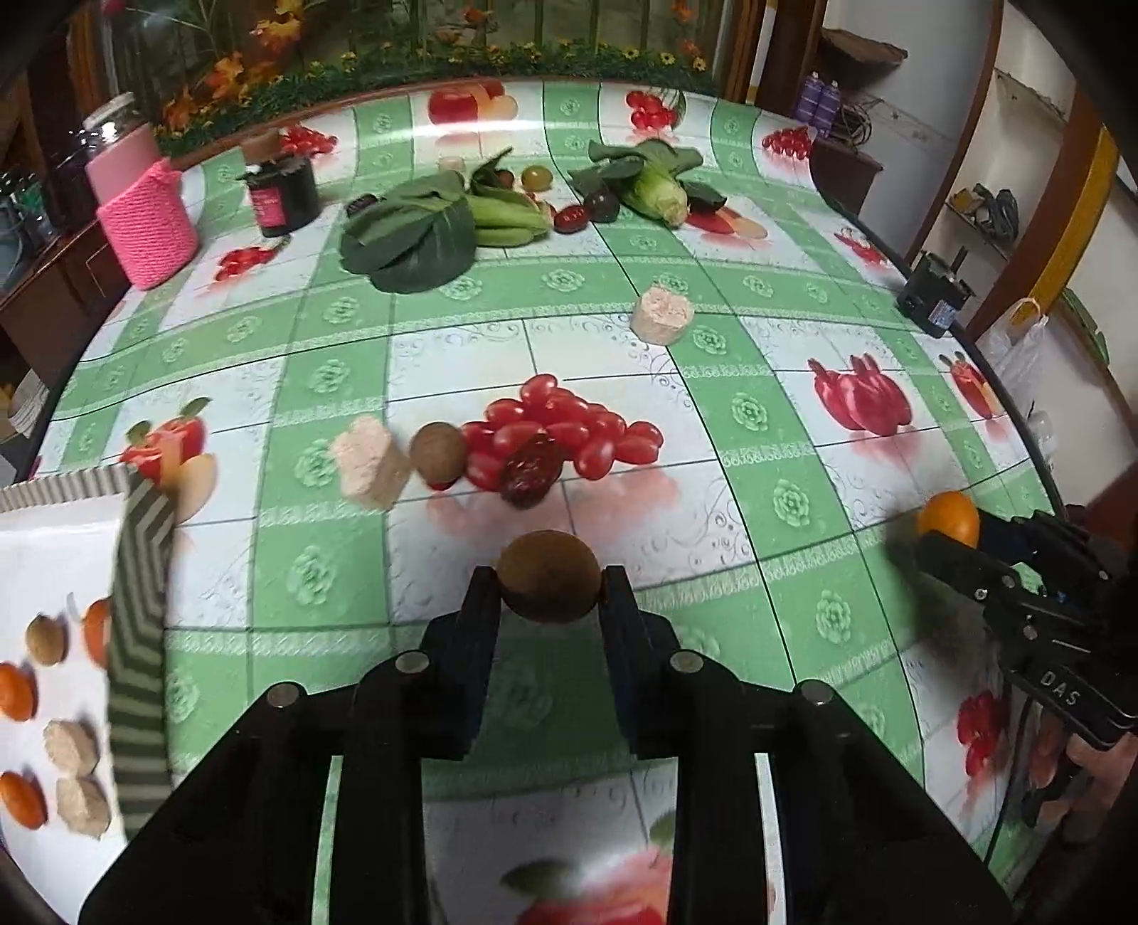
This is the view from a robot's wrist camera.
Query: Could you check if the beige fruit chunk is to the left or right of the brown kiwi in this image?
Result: Left
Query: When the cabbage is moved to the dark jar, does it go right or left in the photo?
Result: Left
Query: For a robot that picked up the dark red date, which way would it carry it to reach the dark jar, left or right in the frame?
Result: Left
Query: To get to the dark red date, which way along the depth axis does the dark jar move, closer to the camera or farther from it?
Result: Closer
